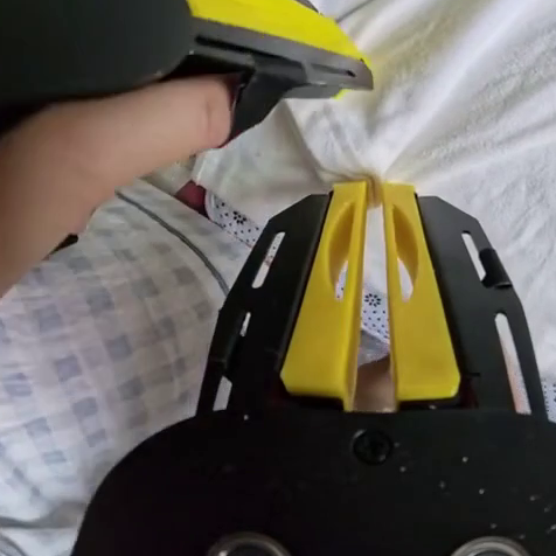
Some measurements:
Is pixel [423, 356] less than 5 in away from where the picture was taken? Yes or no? Yes.
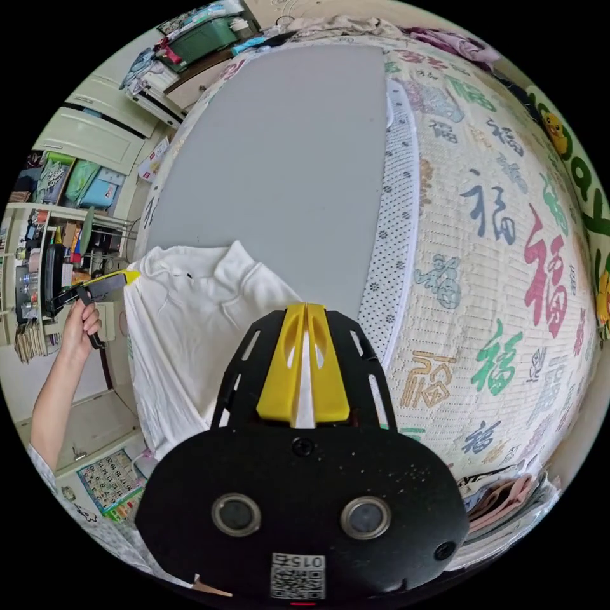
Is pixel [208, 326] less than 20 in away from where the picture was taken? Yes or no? Yes.
